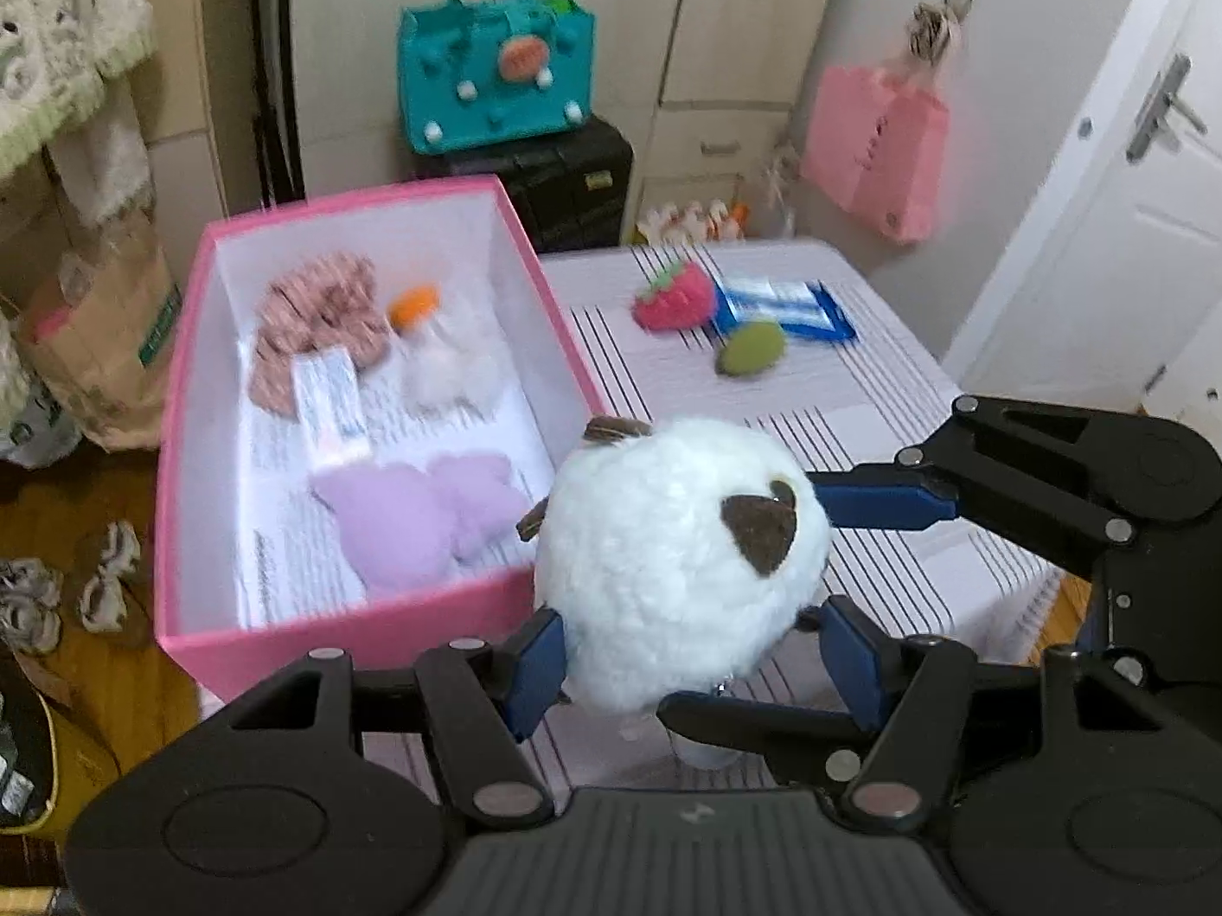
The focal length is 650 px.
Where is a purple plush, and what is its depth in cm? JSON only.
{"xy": [411, 517], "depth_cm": 30.2}
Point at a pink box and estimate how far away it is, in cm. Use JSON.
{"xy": [375, 621], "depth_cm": 20.6}
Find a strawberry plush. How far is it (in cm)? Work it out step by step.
Position in the image: (676, 300)
Edge pixels: (649, 331), (708, 275)
Span in pixels = √((708 - 649)² + (331 - 275)²) = 81 px
Actual span ≈ 6.3 cm
Depth = focal length · actual span / span in pixels = 650 · 6.3 / 81 = 50.6 cm
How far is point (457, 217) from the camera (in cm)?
39.5
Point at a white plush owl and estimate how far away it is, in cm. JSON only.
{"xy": [676, 560], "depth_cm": 13.9}
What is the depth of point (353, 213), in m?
0.355
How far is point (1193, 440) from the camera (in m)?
0.144
